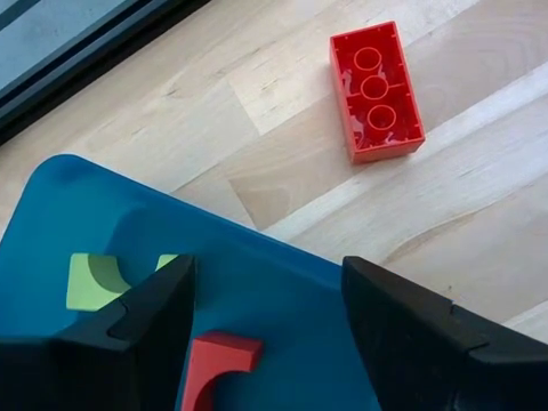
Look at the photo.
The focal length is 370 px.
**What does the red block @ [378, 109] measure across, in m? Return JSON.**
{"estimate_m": 0.034}

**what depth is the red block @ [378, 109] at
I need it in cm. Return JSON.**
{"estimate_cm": 17.9}

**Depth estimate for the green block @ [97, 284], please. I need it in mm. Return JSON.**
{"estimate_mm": 183}

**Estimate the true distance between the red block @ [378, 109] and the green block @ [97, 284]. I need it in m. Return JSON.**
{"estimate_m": 0.163}

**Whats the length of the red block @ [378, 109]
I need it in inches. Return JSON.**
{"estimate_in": 2.6}

